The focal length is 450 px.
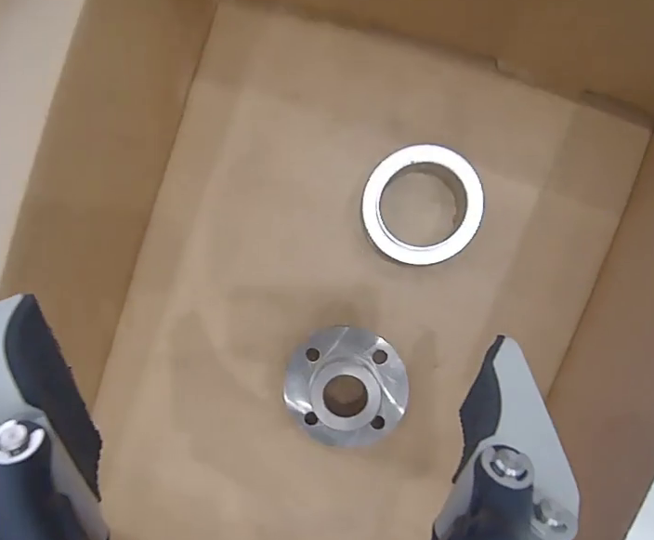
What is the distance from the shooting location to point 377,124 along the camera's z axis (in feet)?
0.688

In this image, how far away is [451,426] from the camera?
205 millimetres

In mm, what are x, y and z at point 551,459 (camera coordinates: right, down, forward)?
(43, 37, 88)

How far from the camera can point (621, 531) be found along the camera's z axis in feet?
0.450

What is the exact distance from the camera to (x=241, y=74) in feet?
0.697

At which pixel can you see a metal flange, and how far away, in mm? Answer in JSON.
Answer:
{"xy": [344, 387], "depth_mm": 205}

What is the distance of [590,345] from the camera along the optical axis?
191 mm

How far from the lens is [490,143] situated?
20.8cm

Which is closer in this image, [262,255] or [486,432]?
[486,432]

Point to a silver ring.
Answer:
[422,203]

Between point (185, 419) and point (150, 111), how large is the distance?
0.145 metres

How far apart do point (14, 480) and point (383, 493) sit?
6.99 inches

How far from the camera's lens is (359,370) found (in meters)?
0.199

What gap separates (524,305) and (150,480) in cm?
19.8

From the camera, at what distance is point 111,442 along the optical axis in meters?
0.208

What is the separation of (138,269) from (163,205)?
33 mm

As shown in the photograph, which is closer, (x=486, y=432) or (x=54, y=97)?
(x=486, y=432)

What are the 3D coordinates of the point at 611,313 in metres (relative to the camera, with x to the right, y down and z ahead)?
(0.112, 0.017, 0.187)

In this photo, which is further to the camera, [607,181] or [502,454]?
[607,181]
